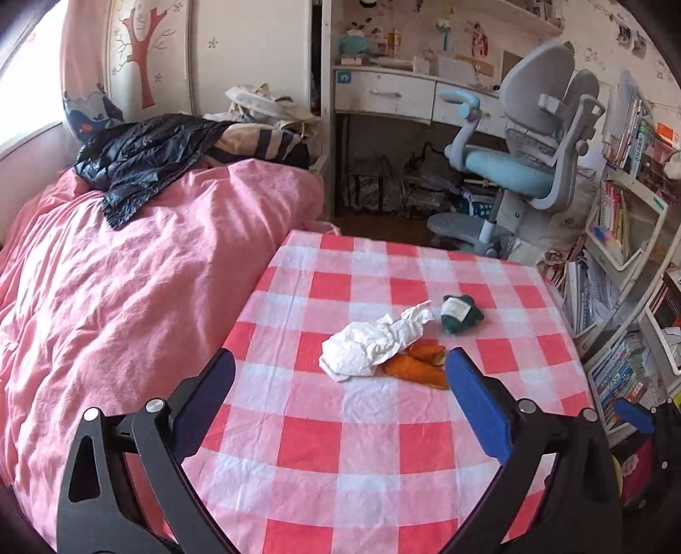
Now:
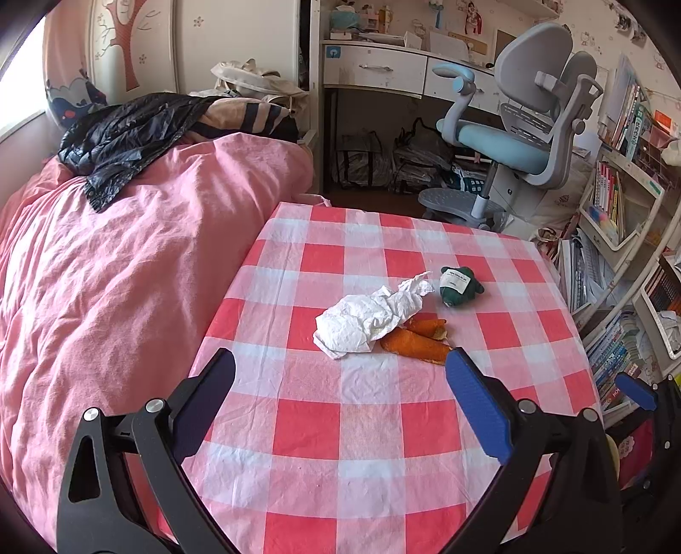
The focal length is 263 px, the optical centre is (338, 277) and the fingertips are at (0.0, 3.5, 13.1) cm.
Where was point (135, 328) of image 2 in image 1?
[151, 344]
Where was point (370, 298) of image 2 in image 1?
[373, 325]
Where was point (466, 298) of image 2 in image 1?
[466, 325]
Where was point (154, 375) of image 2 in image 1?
[167, 388]
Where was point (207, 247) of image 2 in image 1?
[221, 272]
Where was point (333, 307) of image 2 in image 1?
[338, 333]
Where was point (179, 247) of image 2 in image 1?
[195, 271]
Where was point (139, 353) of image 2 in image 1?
[155, 367]
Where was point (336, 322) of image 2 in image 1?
[341, 347]
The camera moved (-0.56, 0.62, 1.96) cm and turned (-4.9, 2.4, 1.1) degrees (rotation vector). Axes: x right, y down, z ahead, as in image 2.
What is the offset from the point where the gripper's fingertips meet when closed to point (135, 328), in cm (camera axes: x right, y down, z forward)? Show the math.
Same point in image 1: (151, 344)
Lens distortion: too large to triangulate
Depth by eye ≈ 20.4 cm
Right of the camera ≈ -20.7 cm
Down from the camera ≈ 5.1 cm
From the fingertips = (right, down, depth) - fingertips = (-20.7, 5.1, 20.4) - (0.0, 3.5, 13.1) = (-20.7, 1.6, 7.3) cm
Between the fingers? no
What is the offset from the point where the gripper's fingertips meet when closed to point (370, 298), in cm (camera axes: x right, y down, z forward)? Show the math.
Same point in image 1: (373, 325)
Lens distortion: small
With the camera's turn undone = (373, 325) rotated by (4.9, -2.4, -1.1) degrees = (362, 301)
Shift in x = 362 - 370 = -8 px, too small to triangulate
Depth by eye ≈ 27.3 cm
Right of the camera = (x - centre x) * depth / focal length = (370 - 338) * 27.3 / 263 = 3.3 cm
Down from the camera = (y - centre y) * depth / focal length = (298 - 277) * 27.3 / 263 = 2.2 cm
From the fingertips = (right, down, depth) - fingertips = (3.3, 2.2, 27.3) - (0.0, 3.5, 13.1) = (3.3, -1.3, 14.2) cm
Between the fingers? no
